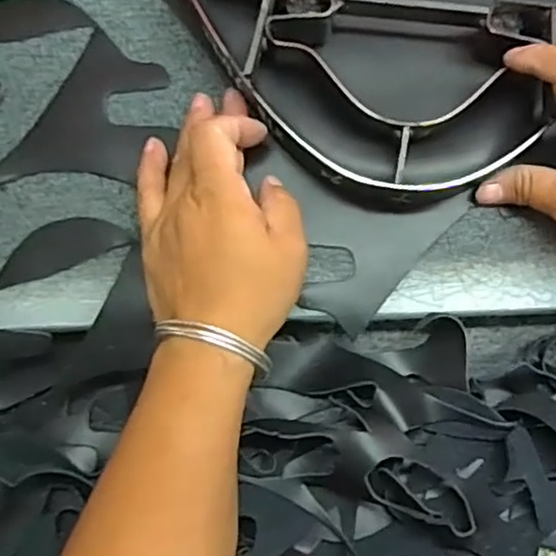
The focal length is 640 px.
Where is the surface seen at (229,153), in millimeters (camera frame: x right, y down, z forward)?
(-24, -63, 338)

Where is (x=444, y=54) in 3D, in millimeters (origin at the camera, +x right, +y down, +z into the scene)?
(105, -140, 406)

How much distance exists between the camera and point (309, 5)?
388mm

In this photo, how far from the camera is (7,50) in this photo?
41.1 cm

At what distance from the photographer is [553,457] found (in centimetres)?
36.4

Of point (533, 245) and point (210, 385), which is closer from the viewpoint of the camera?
point (210, 385)

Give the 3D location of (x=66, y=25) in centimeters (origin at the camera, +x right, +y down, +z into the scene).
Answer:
(-12.4, -14.9, 41.3)

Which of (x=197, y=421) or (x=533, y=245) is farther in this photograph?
(x=533, y=245)

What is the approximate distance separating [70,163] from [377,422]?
0.236m

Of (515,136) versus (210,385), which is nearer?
(210,385)

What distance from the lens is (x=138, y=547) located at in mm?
288

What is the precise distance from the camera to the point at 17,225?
39.5 centimetres

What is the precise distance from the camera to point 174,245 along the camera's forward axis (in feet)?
1.130

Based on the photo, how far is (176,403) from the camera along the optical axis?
31.6 centimetres

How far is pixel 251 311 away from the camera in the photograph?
13.04 inches

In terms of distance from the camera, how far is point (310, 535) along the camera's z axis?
1.199 ft

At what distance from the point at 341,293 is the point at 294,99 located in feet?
0.395

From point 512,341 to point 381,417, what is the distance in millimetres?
110

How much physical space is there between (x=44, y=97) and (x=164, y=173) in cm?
8.8

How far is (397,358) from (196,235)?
0.507 ft

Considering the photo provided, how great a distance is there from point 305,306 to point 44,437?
0.579 feet
